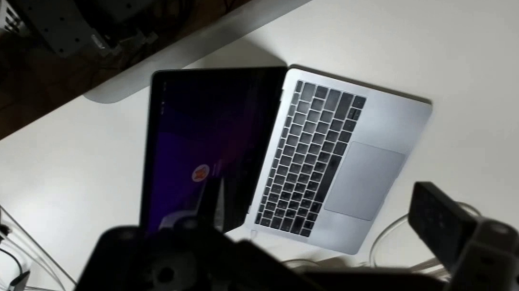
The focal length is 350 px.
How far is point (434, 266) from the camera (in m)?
0.666
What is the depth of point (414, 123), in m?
0.520
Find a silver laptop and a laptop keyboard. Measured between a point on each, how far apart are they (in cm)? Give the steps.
Silver laptop: pixel (348, 130), depth ≈ 53.7 cm
Laptop keyboard: pixel (324, 107), depth ≈ 52.3 cm
Difference in the image plane ≈ 5.1 cm
Depth difference = 53.7 - 52.3 = 1.4 cm
Total distance = sqrt(difference in the image plane^2 + depth difference^2) = sqrt(5.1^2 + 1.4^2) = 5.3 cm
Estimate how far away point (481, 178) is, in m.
0.560
